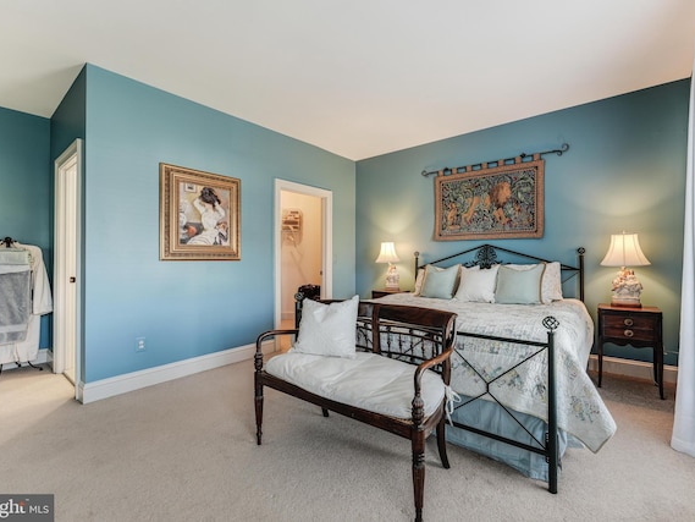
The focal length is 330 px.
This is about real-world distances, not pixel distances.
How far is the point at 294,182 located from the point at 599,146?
3438 mm

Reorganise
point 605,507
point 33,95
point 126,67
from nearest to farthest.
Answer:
point 605,507 → point 126,67 → point 33,95

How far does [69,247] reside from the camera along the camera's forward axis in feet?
11.3

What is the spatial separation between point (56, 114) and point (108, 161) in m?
1.51

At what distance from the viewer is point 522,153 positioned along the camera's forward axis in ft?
12.1

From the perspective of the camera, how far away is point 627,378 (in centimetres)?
300

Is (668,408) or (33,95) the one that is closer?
(668,408)

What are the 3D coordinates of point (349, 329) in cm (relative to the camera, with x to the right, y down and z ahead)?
(2, 45, 214)

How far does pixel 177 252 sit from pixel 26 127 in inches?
92.3

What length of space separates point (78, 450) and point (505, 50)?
3.98 meters

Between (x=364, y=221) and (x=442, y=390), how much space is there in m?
3.77

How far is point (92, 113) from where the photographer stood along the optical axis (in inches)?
109

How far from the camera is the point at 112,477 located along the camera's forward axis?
181 centimetres

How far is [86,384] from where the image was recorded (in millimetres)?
2735

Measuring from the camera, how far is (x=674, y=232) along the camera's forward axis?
9.37ft

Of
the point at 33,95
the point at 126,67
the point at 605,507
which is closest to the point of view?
the point at 605,507

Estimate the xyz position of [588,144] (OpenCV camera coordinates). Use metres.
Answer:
(2.48, -1.20, 3.28)

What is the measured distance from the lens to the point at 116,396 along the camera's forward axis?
9.33 ft

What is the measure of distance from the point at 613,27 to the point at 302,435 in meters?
3.48

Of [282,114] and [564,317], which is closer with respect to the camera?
[564,317]

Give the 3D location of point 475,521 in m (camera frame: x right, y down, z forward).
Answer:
(0.57, 1.15, 1.43)

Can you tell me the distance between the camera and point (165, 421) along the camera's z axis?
242 centimetres

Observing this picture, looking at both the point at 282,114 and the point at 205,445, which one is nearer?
the point at 205,445
